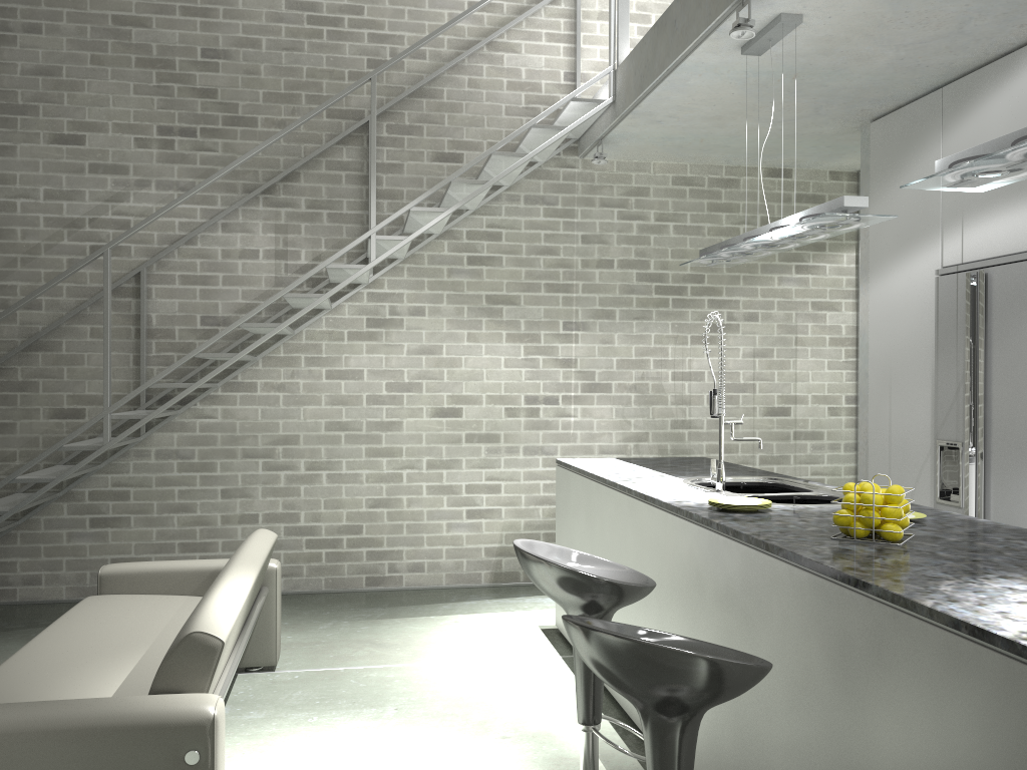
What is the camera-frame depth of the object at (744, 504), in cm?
312.3
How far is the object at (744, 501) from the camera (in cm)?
312.3
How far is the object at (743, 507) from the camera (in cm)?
312.3
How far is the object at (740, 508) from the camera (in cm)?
312.3
